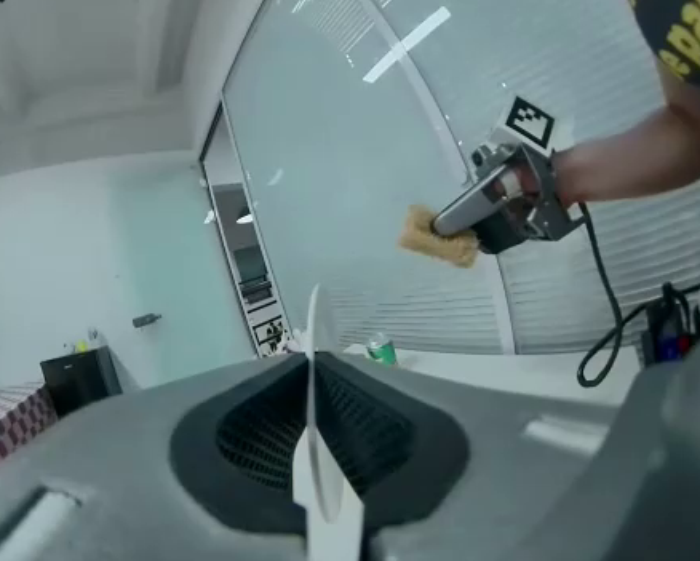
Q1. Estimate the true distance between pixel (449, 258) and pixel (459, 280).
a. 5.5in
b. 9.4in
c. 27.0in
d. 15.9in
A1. d

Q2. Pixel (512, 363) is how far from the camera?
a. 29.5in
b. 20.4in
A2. b

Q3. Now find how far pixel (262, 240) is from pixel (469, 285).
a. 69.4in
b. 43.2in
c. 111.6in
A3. b

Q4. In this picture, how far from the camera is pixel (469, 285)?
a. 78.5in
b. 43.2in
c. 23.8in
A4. c

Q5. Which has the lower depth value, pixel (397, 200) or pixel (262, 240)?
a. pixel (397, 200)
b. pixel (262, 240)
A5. a

